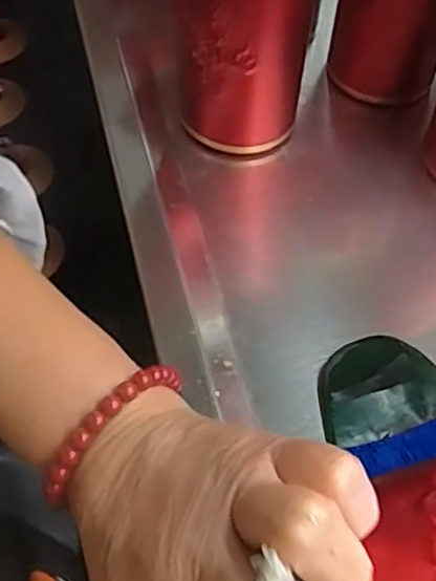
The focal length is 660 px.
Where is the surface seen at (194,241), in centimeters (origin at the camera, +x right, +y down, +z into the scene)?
(-1.9, -3.9, 56.0)

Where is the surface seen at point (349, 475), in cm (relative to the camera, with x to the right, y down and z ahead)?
(3.8, 5.4, 18.7)

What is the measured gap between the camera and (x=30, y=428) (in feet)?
0.807

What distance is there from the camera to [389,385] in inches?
14.10

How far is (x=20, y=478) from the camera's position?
0.422m

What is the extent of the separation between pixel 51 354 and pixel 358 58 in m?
0.352

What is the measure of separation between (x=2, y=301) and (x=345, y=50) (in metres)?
0.347

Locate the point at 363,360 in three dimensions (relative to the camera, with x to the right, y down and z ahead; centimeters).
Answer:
(8.1, 4.0, 36.4)

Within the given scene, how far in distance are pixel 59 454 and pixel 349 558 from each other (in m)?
0.115

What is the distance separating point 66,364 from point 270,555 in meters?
0.116

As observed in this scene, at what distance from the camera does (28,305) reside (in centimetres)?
25.9

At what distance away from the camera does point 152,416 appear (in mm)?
244

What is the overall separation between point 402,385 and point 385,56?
0.831 feet

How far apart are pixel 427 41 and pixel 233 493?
380mm

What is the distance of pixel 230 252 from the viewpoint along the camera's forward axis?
1.877 ft

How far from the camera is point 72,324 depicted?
0.854ft

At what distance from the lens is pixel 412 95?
488 millimetres

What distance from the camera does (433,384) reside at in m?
0.362
